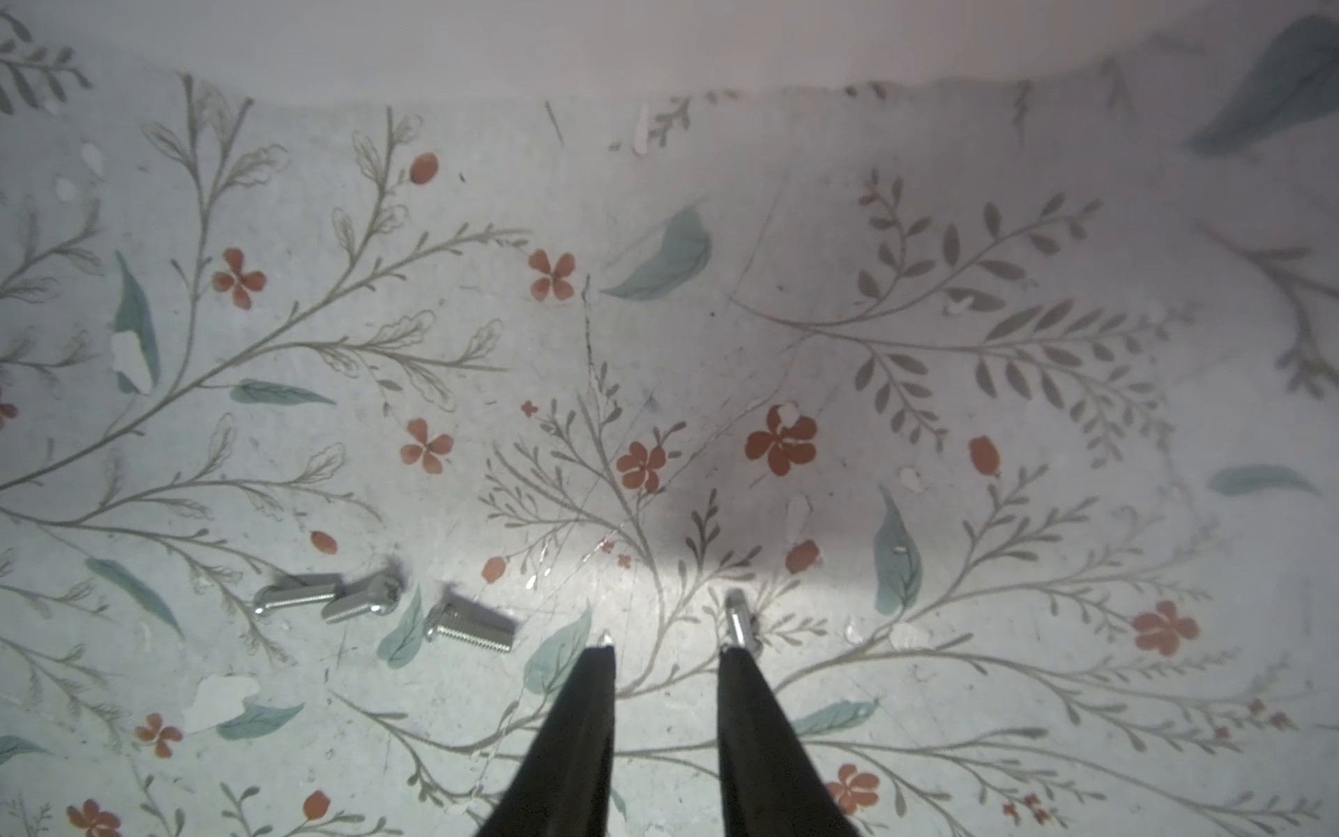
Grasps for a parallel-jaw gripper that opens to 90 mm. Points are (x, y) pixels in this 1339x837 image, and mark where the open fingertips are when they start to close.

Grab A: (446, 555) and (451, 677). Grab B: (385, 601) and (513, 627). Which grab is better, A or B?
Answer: A

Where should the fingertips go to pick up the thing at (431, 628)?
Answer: [[436, 660], [464, 568]]

